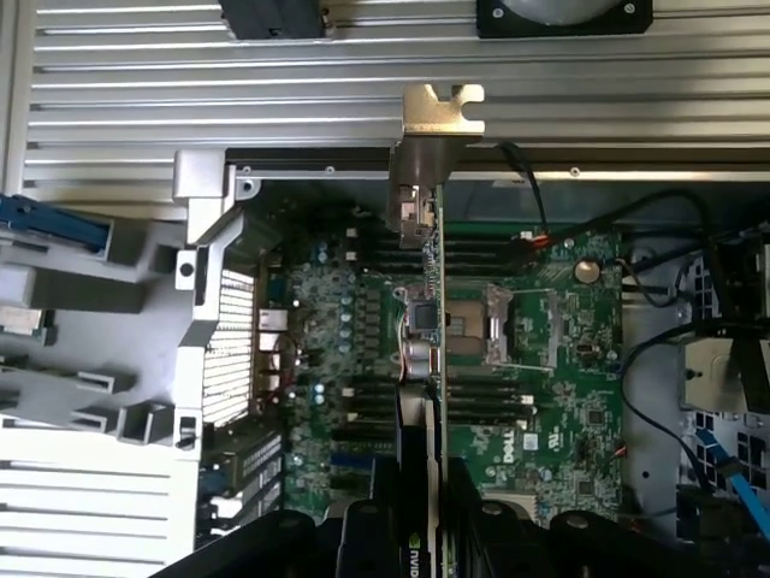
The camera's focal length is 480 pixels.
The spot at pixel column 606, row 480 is 0.02 meters above the tabletop.
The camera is 0.43 meters above the tabletop.
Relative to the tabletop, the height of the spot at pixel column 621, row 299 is 0.02 meters.
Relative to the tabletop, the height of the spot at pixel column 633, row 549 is 0.34 meters.
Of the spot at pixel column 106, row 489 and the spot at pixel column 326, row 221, the spot at pixel column 326, row 221 is higher.
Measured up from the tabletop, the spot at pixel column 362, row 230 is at 0.03 meters.
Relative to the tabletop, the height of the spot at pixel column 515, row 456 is 0.02 meters.
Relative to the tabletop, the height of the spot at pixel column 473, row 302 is 0.02 meters.
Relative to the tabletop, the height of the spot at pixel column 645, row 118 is 0.00 meters.
